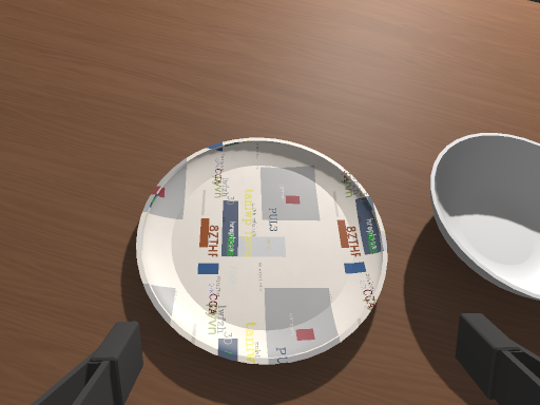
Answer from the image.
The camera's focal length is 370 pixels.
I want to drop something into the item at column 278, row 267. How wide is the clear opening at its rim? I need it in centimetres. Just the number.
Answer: 18.5
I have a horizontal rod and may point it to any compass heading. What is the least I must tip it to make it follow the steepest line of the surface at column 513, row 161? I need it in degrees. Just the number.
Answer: 55
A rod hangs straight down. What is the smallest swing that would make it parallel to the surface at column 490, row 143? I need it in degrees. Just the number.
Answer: 24
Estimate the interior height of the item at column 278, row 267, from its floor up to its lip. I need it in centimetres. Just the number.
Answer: 1.1
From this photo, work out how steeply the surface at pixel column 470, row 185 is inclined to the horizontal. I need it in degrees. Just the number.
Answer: 35
